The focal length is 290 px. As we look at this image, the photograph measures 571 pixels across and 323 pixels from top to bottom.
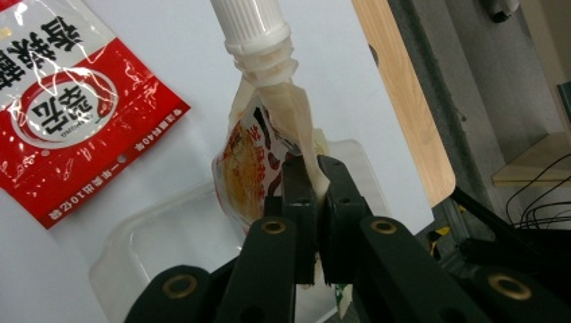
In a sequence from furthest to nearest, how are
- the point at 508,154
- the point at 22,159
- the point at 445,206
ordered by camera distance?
the point at 508,154 → the point at 445,206 → the point at 22,159

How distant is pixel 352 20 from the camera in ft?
1.297

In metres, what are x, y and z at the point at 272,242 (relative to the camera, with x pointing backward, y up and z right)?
(-0.064, -0.018, -0.003)

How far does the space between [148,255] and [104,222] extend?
0.164 feet

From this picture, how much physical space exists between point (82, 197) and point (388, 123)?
36.2 centimetres

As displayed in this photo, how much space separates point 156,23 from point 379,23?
1.032ft

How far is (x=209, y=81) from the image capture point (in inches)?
12.40

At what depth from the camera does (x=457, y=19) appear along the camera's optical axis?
1.387 m

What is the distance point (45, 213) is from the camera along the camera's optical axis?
0.239 metres

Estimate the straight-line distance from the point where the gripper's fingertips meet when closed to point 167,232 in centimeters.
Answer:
22.2

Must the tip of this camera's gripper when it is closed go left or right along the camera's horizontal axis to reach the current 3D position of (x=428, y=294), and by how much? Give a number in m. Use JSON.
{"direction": "right", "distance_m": 0.016}

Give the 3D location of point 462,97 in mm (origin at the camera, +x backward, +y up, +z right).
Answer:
(-1354, 296, 828)

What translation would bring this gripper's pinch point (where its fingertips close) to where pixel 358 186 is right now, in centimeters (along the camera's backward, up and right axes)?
(-17.9, -1.9, 6.5)

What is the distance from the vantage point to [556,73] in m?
1.045

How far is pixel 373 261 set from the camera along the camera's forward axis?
0.064 metres

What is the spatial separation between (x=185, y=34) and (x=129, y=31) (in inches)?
2.08

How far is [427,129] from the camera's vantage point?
18.01 inches

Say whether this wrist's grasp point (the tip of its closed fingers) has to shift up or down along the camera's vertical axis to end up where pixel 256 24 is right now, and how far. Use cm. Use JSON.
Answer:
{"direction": "up", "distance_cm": 4.4}

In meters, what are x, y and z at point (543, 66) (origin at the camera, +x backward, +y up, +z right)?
(-1.070, 0.348, 0.952)

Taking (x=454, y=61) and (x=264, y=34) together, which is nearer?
(x=264, y=34)

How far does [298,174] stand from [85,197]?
0.774ft

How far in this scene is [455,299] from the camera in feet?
0.162

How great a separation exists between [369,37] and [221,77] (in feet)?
0.792

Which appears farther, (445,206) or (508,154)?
(508,154)

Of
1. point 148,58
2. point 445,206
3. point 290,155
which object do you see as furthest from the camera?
point 445,206

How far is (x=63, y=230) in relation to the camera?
25.4 cm
